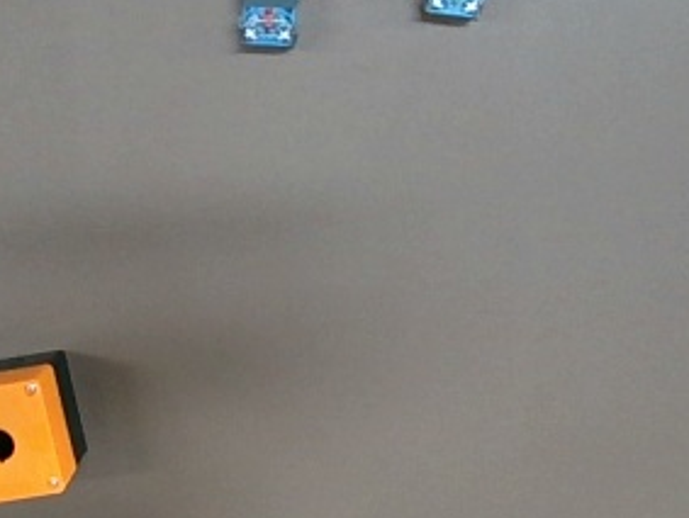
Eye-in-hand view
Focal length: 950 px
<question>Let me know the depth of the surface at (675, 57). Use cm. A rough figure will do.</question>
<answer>About 61 cm</answer>
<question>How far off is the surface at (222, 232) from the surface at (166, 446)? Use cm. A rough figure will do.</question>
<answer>About 16 cm</answer>
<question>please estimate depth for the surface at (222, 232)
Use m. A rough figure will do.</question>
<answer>About 0.63 m</answer>
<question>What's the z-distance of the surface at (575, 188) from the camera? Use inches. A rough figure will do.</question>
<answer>About 25 in</answer>
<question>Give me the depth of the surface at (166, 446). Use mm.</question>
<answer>About 663 mm</answer>
